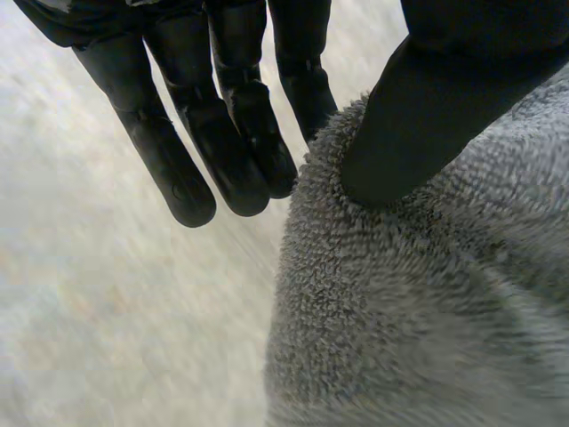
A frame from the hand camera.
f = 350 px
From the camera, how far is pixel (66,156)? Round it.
25 inches.
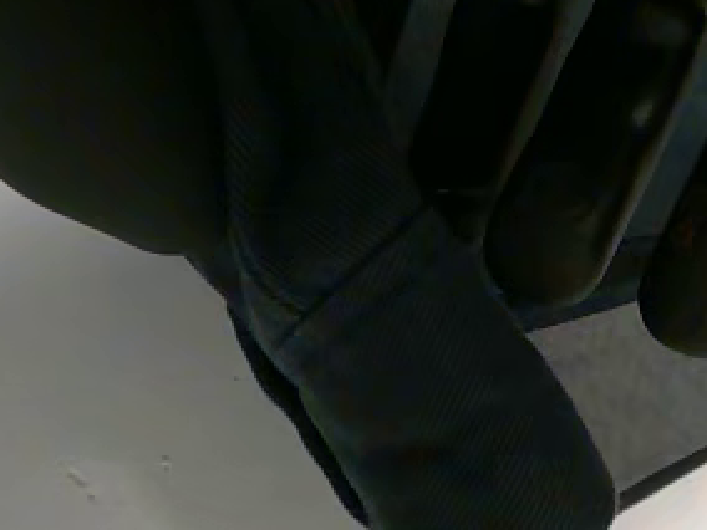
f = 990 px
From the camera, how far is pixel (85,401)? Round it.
7 inches.
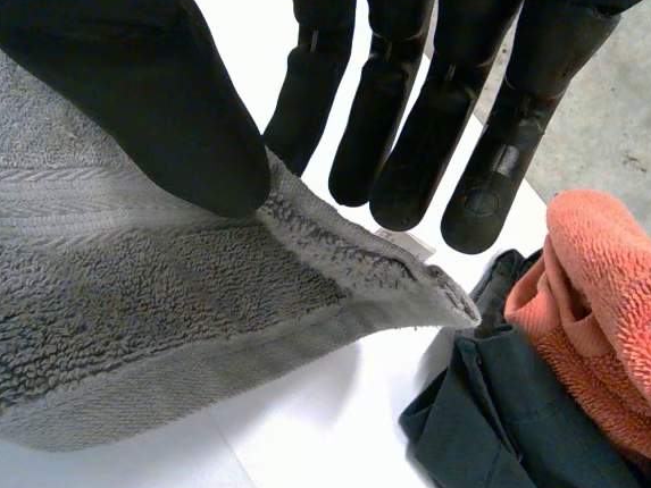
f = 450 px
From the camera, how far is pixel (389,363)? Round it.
9 inches.
